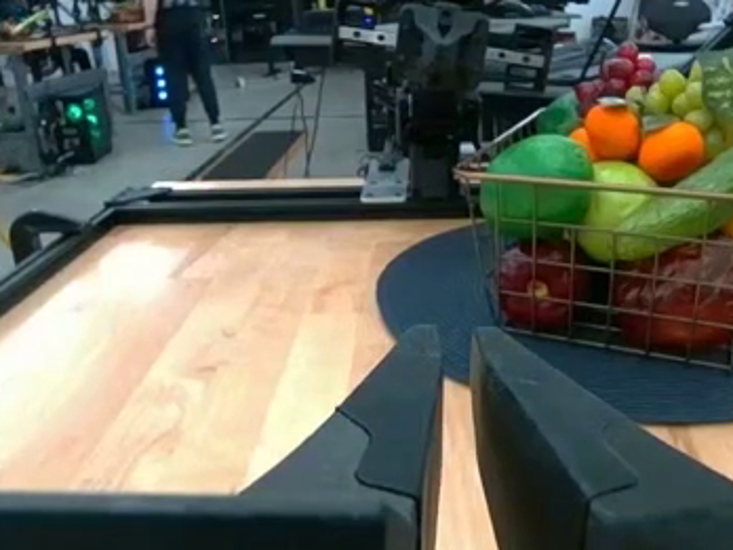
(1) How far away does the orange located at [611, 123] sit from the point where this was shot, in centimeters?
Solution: 47.8 cm
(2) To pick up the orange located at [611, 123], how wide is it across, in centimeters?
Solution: 3.6 cm
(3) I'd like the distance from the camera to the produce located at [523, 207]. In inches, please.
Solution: 17.3 in
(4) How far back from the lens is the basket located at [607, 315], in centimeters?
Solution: 45.8 cm
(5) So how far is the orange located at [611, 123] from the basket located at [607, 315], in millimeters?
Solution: 134 mm
